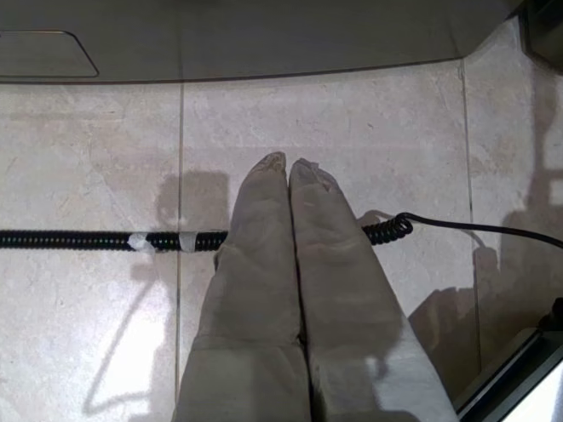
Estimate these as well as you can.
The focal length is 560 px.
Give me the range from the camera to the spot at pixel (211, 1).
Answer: 0.467 m
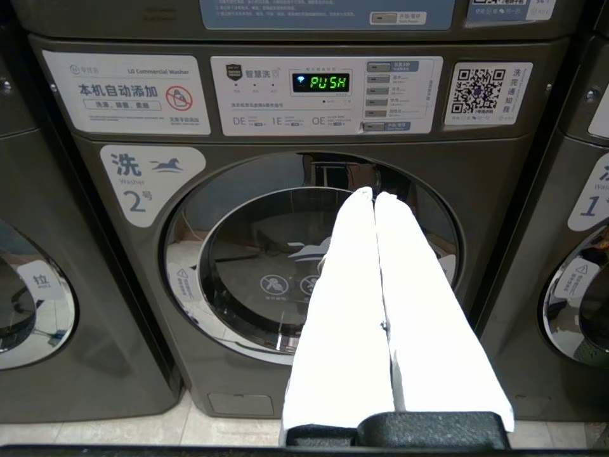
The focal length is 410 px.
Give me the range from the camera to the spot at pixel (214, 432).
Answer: 1.138 m
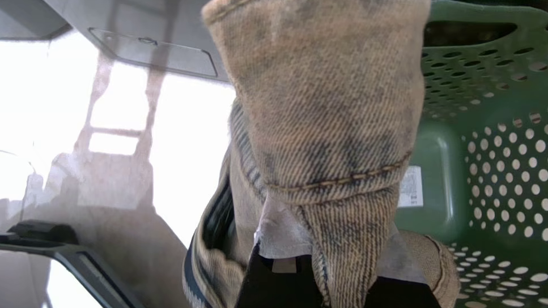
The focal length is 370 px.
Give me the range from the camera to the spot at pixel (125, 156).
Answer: 0.624 m
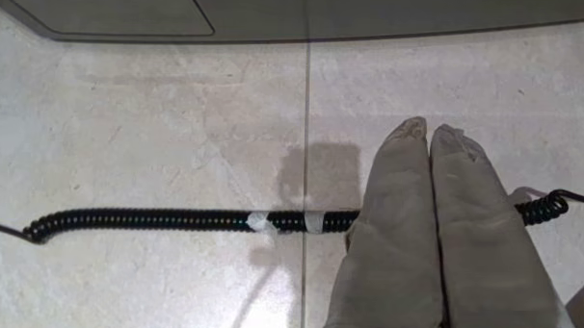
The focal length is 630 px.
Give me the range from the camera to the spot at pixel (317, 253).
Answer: 0.631 m
